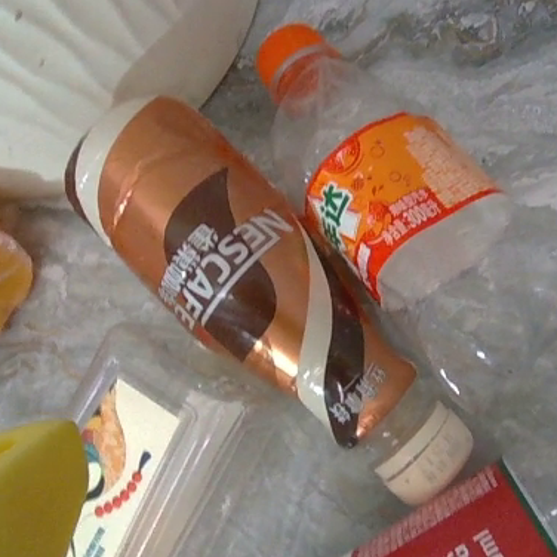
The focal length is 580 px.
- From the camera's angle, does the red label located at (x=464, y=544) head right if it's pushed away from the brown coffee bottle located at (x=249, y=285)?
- Yes.
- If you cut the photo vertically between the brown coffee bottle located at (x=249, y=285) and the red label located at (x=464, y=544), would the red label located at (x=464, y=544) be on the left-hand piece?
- No.
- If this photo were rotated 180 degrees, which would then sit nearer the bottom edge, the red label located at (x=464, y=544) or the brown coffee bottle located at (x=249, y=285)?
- The brown coffee bottle.
